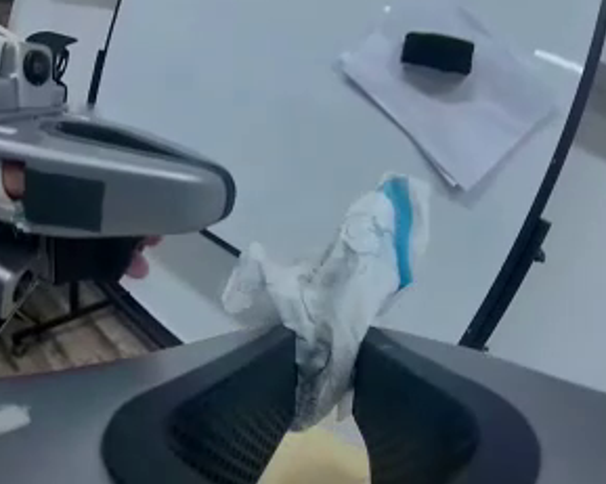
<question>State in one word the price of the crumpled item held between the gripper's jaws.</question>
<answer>Unknown</answer>
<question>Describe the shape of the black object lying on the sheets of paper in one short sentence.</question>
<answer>It is a roughly rectangular block.</answer>
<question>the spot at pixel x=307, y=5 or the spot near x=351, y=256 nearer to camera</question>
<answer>The spot near x=351, y=256.</answer>
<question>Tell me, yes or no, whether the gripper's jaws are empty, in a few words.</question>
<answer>No, they hold something crumpled.</answer>
